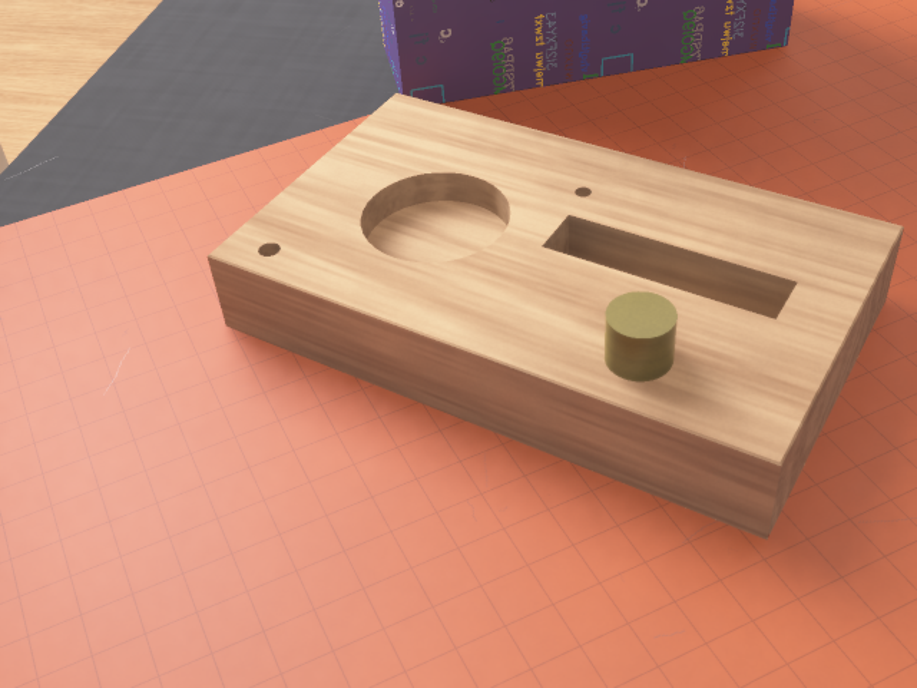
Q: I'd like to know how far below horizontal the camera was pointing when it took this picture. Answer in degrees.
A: 43 degrees
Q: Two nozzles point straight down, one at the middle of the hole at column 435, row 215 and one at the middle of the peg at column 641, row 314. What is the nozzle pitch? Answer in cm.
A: 8.0 cm
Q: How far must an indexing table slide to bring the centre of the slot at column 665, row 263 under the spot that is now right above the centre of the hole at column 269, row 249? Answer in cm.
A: 10.8 cm
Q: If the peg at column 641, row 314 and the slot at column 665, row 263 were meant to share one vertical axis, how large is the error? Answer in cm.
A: 3.7 cm
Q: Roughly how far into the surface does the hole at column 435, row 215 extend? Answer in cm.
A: 1.0 cm
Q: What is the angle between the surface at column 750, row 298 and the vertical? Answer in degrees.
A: 0 degrees
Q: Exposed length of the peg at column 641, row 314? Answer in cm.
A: 1.4 cm
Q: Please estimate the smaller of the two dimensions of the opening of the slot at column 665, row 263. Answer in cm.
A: 1.6 cm
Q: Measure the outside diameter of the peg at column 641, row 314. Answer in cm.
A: 1.7 cm
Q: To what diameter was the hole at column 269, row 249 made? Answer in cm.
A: 0.6 cm
